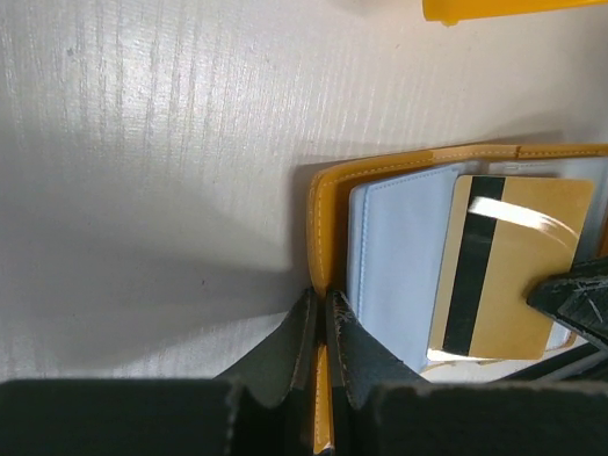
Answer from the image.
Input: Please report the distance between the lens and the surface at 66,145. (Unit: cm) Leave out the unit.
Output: 9.5
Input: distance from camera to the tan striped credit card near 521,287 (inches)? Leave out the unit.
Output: 7.2
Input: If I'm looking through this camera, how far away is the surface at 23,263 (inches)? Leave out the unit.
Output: 3.9
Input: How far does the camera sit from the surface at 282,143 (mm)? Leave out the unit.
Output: 124
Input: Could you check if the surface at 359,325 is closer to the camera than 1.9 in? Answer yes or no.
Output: No
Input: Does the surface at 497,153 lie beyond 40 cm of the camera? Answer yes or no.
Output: No
